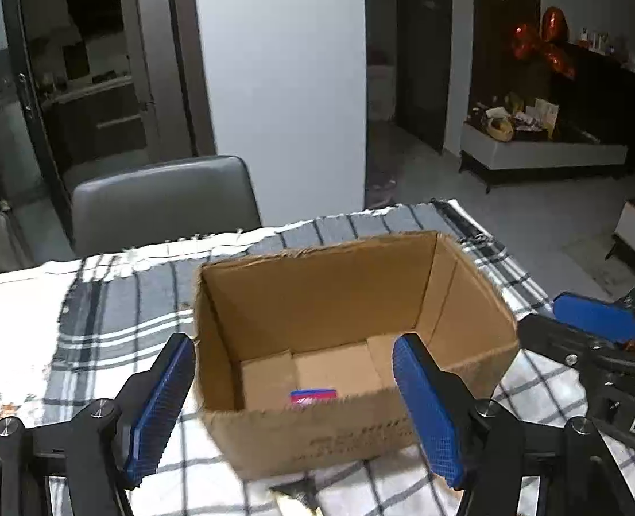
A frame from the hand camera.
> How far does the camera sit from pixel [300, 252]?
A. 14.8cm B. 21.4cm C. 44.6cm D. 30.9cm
D. 30.9cm
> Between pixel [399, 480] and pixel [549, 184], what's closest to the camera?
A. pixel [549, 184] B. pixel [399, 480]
B. pixel [399, 480]
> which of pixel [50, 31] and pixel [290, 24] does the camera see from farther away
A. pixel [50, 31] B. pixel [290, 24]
A. pixel [50, 31]
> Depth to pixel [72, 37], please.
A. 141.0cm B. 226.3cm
B. 226.3cm
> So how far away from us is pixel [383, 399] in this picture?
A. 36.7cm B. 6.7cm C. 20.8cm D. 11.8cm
C. 20.8cm
